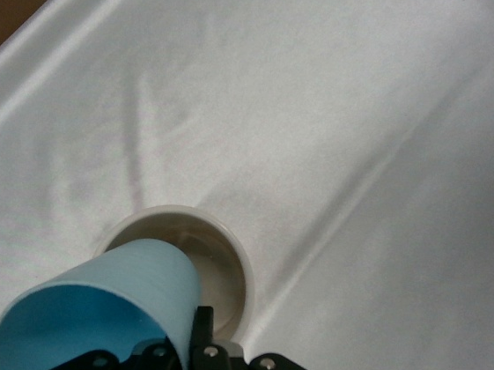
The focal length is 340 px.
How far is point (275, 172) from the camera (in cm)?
28.2
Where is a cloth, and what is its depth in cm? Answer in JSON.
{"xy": [327, 124], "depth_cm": 28.6}
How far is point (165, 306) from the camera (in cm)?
12.9
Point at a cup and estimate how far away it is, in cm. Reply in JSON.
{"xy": [97, 318], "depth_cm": 18.8}
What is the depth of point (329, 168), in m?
0.279
